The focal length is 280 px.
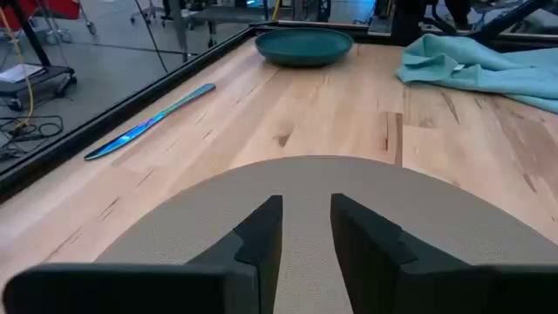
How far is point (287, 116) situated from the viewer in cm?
38.9

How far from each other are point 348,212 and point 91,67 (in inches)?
141.71

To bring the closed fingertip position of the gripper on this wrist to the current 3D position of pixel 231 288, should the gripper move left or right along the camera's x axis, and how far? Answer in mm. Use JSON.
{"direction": "left", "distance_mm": 17}

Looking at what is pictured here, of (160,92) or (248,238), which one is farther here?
(160,92)

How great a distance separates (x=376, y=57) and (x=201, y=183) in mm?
449

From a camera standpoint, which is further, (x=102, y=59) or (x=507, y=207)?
(x=102, y=59)

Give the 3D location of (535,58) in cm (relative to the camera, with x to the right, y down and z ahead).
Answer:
(46.5, -18.5, 51.1)

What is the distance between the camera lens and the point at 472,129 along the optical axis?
351 mm

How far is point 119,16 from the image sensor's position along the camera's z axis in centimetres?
403.2

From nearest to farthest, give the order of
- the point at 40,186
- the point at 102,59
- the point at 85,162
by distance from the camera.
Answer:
1. the point at 40,186
2. the point at 85,162
3. the point at 102,59

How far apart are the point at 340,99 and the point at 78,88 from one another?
292.6cm

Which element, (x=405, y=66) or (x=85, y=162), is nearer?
(x=85, y=162)

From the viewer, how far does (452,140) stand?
0.333 m

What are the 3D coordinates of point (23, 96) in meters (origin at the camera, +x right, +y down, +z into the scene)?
(-2.098, -0.518, 2.275)

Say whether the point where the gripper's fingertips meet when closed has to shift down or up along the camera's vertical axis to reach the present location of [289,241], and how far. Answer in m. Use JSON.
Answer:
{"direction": "down", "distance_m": 0.047}

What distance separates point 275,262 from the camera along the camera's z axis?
0.274 feet

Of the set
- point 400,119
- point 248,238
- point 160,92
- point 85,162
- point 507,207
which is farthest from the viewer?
point 160,92

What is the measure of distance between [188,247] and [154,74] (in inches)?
114.30

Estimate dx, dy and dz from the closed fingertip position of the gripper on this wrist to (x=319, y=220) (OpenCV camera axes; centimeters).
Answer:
(2.3, 3.3, 13.7)

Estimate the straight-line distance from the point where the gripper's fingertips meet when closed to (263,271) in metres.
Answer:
0.049

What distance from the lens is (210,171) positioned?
303 mm

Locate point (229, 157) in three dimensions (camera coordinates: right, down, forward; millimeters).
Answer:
(-59, -3, 321)

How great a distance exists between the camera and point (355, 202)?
0.097 meters

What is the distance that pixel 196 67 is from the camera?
1.757ft

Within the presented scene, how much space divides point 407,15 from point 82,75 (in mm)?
3168

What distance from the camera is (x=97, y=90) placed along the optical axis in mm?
2506

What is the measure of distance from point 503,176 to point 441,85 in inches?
8.69
